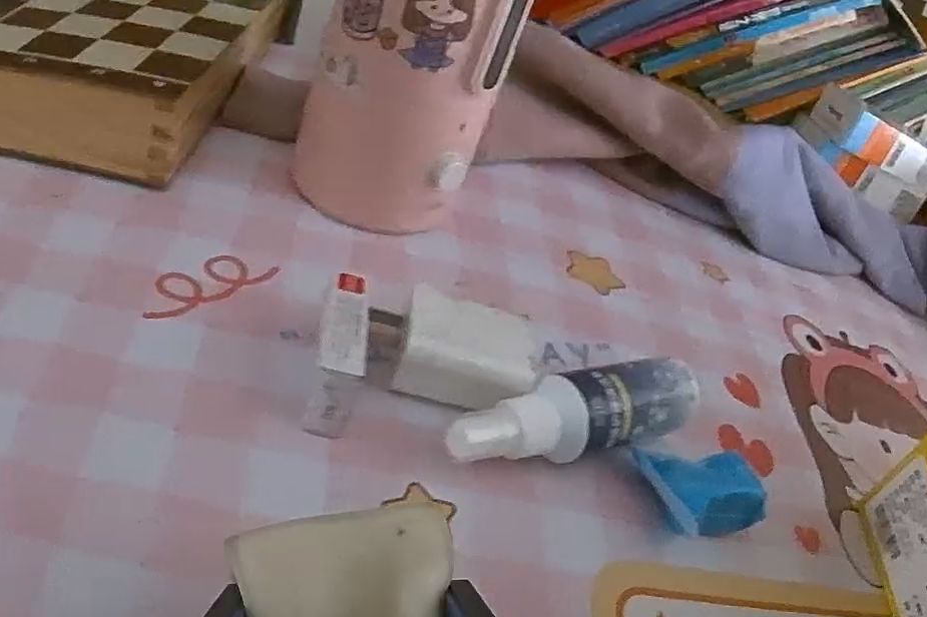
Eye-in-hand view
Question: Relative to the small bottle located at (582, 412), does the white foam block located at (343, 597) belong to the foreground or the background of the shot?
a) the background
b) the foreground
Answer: b

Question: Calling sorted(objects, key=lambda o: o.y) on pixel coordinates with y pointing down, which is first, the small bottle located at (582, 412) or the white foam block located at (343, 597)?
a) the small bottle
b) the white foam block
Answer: a

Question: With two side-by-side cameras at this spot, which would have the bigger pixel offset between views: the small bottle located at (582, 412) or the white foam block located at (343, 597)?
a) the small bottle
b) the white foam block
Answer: b

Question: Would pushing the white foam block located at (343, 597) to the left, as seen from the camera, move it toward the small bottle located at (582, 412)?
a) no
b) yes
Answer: a

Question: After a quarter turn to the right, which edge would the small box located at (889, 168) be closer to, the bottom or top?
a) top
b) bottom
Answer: b

